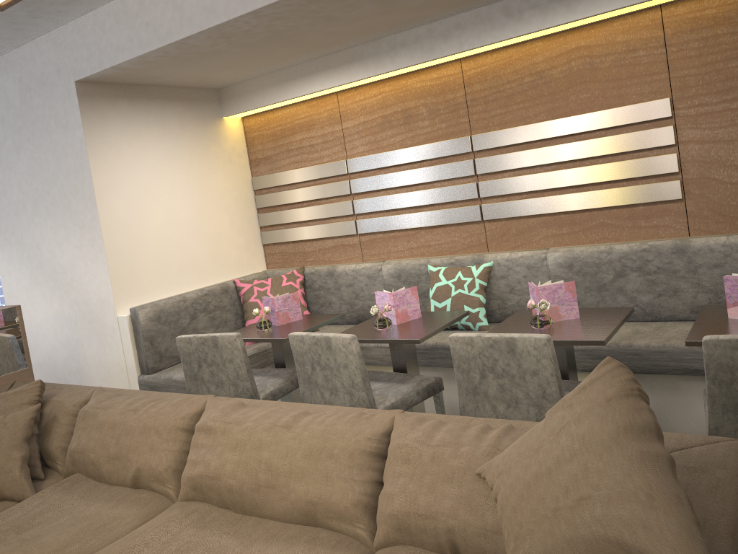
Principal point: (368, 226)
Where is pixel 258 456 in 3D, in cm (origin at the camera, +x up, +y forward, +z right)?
(-69, 191, -33)

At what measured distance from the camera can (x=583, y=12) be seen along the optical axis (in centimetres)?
311

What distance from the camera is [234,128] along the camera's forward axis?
4.63 m

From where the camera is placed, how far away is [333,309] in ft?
13.9

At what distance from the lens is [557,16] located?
3179 millimetres

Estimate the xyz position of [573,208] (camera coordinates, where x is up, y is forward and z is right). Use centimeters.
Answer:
(10, 343, 110)

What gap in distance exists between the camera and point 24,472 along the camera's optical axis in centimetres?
240

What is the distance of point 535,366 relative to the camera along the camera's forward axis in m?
2.11

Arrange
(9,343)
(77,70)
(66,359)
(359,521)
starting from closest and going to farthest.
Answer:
(359,521), (9,343), (77,70), (66,359)

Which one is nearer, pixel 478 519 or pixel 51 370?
pixel 478 519

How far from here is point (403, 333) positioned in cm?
286

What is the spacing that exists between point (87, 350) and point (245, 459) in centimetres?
241

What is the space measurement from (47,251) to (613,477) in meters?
3.80

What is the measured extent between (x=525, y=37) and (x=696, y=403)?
6.54 ft

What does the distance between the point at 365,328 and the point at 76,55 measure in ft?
7.35

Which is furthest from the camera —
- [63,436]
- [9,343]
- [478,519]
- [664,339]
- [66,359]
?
[66,359]

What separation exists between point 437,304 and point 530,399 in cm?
148

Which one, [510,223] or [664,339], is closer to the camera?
[664,339]

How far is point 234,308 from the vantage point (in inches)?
166

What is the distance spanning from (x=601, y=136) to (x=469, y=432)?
216 cm

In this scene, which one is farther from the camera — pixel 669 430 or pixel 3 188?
pixel 3 188

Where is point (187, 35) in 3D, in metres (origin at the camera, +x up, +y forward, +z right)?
(0.92, 3.07, -0.87)

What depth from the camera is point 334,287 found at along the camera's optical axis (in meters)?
4.20
